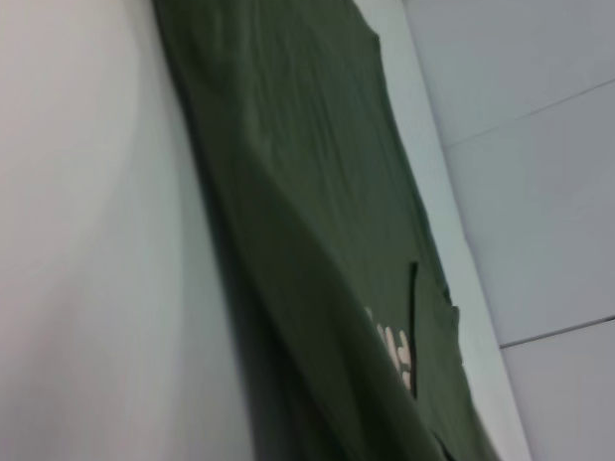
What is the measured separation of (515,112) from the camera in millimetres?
1082

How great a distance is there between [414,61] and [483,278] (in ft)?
1.444

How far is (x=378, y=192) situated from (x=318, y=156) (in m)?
0.133

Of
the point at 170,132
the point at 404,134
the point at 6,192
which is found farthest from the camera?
the point at 404,134

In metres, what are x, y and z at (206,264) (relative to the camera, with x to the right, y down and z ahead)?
(-0.044, 0.015, 0.261)

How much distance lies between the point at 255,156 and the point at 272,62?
13.2cm

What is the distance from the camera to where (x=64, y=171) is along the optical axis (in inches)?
7.95

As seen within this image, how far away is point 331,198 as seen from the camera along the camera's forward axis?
16.99 inches

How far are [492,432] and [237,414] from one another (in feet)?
1.715

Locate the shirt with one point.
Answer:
(308,213)

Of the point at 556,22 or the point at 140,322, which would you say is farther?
the point at 556,22

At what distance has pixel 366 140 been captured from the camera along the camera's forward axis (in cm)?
58.2

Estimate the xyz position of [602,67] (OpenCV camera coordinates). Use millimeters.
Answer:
(496, -275, 1035)

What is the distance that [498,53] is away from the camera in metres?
1.140

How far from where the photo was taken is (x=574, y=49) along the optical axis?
3.509ft

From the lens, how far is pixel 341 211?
17.36 inches

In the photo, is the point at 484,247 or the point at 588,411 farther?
the point at 484,247

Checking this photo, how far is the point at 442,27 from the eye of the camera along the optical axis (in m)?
1.218
